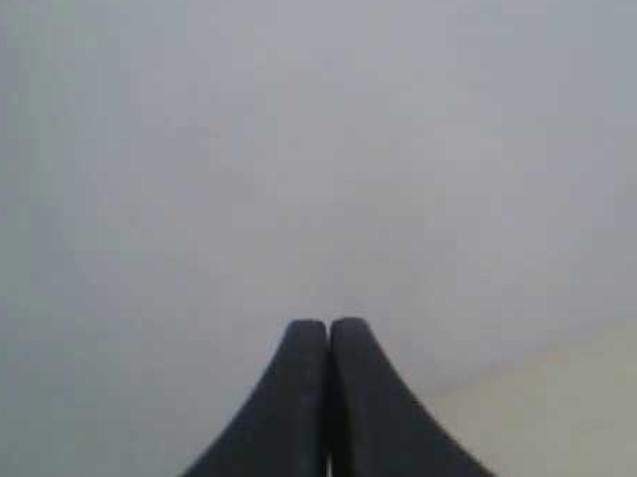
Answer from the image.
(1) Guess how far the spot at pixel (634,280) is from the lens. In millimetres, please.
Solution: 669
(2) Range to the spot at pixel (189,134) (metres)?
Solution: 0.70
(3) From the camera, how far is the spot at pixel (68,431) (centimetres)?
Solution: 89
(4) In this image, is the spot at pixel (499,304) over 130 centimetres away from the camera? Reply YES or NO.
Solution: NO
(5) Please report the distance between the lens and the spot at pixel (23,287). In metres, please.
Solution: 0.82
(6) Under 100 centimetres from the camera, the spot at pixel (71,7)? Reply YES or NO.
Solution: YES
